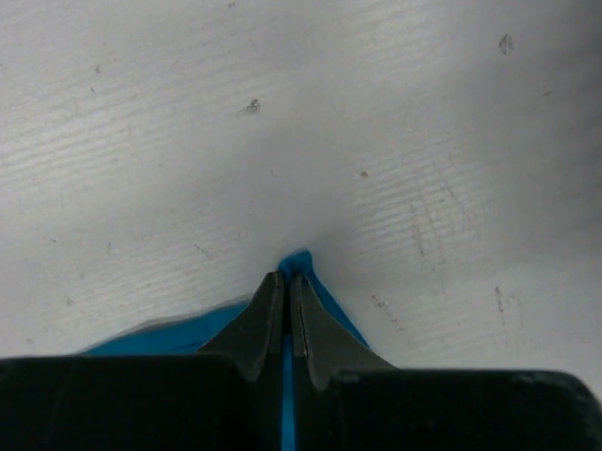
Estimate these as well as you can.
<question>Give the depth of pixel 2,187 relative to the camera.</question>
<answer>5.6 inches</answer>
<question>Depth check: which is nearer the camera, pixel 141,331 or pixel 567,121?</question>
<answer>pixel 567,121</answer>
<question>From this vantage point, how far off is pixel 465,78?</question>
<answer>5.1 inches</answer>
<question>How far are pixel 551,101 and pixel 465,78 from each other?</question>
<answer>1.1 inches</answer>
